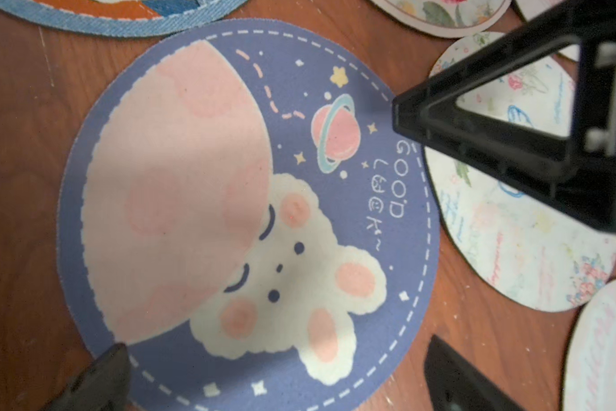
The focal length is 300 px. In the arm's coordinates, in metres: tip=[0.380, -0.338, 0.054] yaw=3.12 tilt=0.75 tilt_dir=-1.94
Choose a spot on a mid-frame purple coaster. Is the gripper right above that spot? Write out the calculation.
Mid-frame purple coaster: pixel (253, 205)
Going straight down, the gripper lands at: (254, 323)
Error right in the image ≈ -0.002 m
Error up in the image ≈ 0.048 m
Image right, in the arm's axes = (cos(yaw), sin(yaw)) = (cos(3.12), sin(3.12)) = (-1.000, 0.022)
Image up, in the arm's axes = (-sin(yaw), cos(yaw)) = (-0.022, -1.000)
Move = error right × image right + error up × image up = -0.002 × (-1.000, 0.022) + 0.048 × (-0.022, -1.000) = (0.001, -0.048) m
Target = tip + move = (0.380, -0.338) + (0.001, -0.048) = (0.381, -0.386) m
Length of the move = √(0.001² + (-0.048)²) = 0.048 m
Lined up (within 0.02 m)? 0.048 ≥ 0.02, so no
